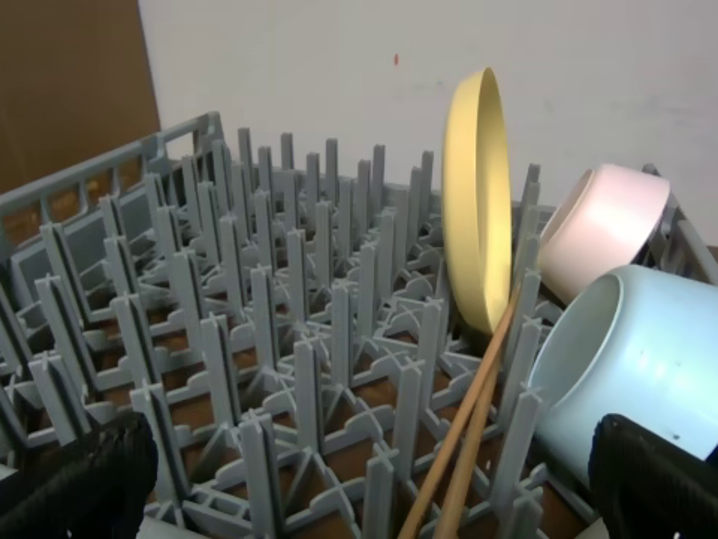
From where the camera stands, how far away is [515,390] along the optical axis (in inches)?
10.85

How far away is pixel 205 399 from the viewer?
1.026 feet

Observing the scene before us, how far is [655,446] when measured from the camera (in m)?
0.08

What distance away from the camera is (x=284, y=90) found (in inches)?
24.42

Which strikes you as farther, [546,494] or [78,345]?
[78,345]

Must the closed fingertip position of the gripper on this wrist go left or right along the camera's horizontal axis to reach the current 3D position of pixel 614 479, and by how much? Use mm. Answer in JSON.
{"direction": "right", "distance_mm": 43}

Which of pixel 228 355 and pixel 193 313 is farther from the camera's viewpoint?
pixel 193 313

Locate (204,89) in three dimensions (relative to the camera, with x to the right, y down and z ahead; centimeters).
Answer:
(-20.9, -24.3, 65.7)

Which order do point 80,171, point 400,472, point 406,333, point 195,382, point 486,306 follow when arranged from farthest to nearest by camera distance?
1. point 80,171
2. point 406,333
3. point 195,382
4. point 486,306
5. point 400,472

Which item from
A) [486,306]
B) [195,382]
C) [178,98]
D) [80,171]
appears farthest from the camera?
[178,98]

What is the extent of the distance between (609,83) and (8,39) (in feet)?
2.01

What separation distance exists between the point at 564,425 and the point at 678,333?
6.0 centimetres

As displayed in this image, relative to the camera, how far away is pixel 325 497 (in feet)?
0.79

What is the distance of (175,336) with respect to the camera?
0.37 m

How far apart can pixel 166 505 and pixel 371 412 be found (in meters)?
0.12

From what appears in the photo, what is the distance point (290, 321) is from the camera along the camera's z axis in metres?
0.37

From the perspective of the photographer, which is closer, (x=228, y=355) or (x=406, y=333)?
(x=228, y=355)

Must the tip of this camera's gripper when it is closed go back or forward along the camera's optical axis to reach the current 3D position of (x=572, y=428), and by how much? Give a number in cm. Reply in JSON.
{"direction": "forward", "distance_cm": 11.1}

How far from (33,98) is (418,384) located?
0.53 metres

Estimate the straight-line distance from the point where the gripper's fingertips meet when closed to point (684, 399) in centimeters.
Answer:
15.4

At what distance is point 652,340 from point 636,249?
146mm

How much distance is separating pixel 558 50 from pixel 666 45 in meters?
0.10

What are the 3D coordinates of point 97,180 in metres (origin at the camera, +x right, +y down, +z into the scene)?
(-0.234, -0.080, 0.436)

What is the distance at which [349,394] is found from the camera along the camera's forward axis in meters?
0.31

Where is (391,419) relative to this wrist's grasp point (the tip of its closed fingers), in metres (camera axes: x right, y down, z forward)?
(0.019, 0.057, 0.198)

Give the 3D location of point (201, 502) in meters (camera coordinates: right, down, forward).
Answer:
(-0.081, 0.119, 0.248)

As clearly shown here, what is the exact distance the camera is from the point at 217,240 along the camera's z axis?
1.548 feet
